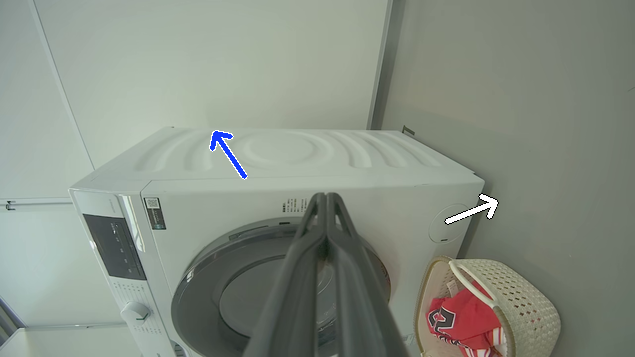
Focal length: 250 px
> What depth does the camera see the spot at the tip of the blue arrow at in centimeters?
around 50.3 cm
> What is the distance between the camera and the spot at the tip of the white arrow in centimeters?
around 39.5 cm
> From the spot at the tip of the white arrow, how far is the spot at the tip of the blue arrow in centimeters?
around 53.1 cm
